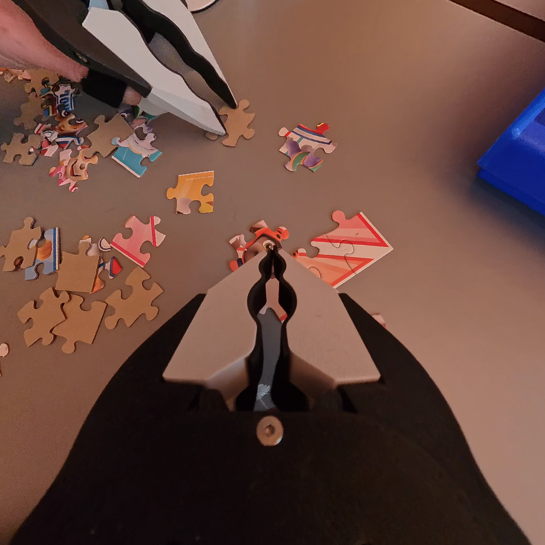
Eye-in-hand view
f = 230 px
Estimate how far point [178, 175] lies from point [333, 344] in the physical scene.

I'd say 0.203 meters.

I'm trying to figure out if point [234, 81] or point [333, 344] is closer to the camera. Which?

Closer: point [333, 344]

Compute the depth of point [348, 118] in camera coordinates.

It's about 0.198 meters away.

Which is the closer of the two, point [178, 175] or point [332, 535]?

Point [332, 535] is closer.

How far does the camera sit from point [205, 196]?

Roughly 0.199 meters.

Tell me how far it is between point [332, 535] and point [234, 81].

I get 0.300 meters.

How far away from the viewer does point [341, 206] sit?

About 0.182 meters.

